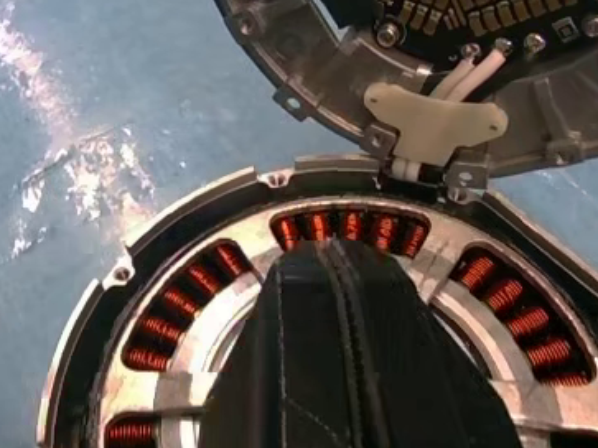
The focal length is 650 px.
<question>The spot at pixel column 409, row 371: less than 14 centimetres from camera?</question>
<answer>yep</answer>
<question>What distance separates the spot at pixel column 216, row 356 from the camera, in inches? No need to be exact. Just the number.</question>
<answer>5</answer>
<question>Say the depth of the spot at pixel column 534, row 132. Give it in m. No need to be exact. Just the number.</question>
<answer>0.12</answer>
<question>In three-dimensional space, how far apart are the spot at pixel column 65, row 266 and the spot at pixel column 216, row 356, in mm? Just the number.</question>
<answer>60</answer>
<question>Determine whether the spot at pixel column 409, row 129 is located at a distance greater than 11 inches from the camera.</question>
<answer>nope</answer>
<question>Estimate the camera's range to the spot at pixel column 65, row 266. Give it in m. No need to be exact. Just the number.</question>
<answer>0.16</answer>
